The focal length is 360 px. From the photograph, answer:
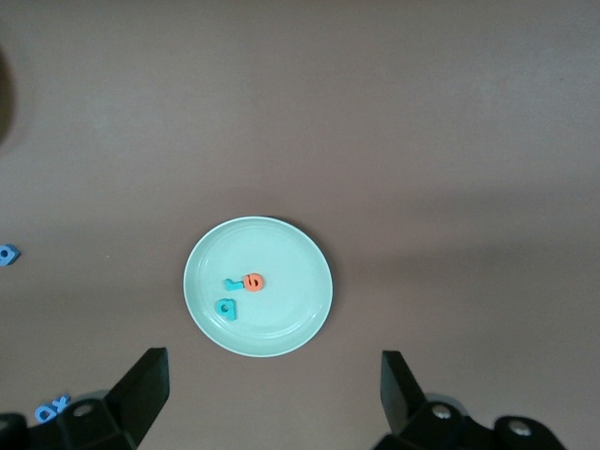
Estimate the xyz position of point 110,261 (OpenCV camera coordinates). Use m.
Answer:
(-0.271, 0.049, 0.508)

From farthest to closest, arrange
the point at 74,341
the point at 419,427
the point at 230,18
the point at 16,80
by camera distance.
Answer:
the point at 74,341 → the point at 16,80 → the point at 230,18 → the point at 419,427

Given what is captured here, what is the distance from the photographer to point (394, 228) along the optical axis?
1.571 ft

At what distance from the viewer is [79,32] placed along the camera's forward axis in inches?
17.61

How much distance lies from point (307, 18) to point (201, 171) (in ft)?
0.753

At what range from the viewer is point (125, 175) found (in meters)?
0.482

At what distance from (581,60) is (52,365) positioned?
83.2 cm

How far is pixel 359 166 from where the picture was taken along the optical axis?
464 mm

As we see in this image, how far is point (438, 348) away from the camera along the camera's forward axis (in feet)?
1.676

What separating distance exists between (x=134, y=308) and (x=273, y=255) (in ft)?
0.727

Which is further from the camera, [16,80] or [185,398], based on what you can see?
[185,398]

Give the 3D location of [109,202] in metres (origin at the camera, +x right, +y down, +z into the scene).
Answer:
(-0.263, -0.033, 0.491)

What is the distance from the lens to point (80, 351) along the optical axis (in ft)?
1.777

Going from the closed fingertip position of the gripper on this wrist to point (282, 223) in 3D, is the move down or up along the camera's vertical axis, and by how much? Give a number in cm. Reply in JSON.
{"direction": "up", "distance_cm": 6.3}

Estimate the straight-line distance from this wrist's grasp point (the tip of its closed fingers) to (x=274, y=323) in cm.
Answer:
35.7

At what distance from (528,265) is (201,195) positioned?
1.463 ft

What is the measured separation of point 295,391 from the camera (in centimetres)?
53.8

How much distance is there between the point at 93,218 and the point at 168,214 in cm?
10.7

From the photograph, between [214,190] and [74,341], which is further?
[74,341]

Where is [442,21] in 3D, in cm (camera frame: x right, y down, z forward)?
(16.5, -24.3, 42.5)

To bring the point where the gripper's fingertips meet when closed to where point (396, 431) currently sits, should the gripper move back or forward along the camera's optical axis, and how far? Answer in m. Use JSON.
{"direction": "back", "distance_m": 0.041}

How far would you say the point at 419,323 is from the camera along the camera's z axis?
0.505m

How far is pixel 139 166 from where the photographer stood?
1.569 feet

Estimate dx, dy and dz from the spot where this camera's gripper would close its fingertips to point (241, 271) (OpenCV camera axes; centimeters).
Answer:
(-7.3, 0.2, 33.3)

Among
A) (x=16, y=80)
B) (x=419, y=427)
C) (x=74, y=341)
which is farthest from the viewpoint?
(x=74, y=341)

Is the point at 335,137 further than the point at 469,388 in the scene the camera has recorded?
No

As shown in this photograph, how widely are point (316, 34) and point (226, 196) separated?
230 mm
